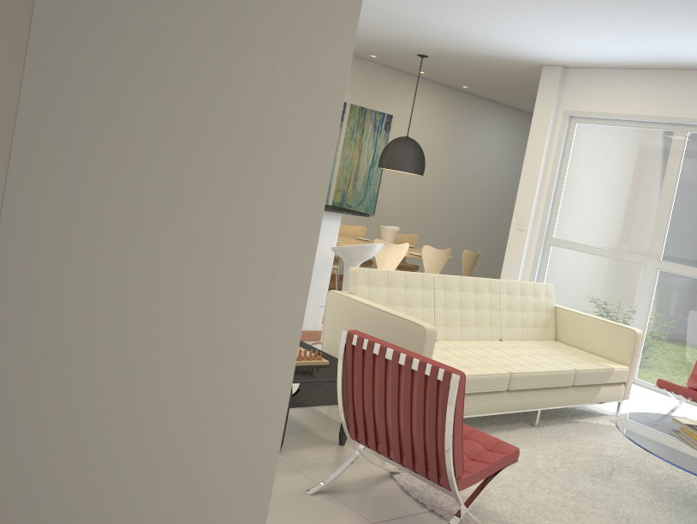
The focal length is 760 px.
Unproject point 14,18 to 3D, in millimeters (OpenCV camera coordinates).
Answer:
(-697, -508, 1572)

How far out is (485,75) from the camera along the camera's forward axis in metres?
10.1

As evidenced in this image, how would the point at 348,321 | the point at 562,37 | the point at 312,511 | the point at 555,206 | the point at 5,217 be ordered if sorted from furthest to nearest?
the point at 555,206
the point at 562,37
the point at 348,321
the point at 312,511
the point at 5,217

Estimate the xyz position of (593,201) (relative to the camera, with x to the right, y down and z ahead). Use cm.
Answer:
(267, -65, 818)

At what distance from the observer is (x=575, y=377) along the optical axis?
564 cm

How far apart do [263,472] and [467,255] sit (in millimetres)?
7665

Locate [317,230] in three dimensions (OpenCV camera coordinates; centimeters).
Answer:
(-8, -9, 205)

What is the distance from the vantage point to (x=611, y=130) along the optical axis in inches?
318

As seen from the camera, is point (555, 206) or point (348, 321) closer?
point (348, 321)

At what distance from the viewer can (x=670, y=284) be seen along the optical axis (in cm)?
749

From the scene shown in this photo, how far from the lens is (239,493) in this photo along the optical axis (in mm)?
2072

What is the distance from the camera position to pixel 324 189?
204 centimetres

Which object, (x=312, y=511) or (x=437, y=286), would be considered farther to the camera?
(x=437, y=286)

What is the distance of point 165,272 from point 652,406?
6137mm

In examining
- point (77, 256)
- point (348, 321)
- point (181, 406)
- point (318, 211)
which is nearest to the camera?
point (77, 256)

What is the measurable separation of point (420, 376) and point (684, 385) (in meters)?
5.02

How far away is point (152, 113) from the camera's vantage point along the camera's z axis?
169 cm

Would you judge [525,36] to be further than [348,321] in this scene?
Yes

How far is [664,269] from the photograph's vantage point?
7.54m

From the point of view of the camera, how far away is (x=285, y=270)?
6.61 feet

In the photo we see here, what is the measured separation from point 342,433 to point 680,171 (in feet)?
16.1

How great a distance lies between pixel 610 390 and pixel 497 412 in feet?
4.54

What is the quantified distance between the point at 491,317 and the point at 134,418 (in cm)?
460
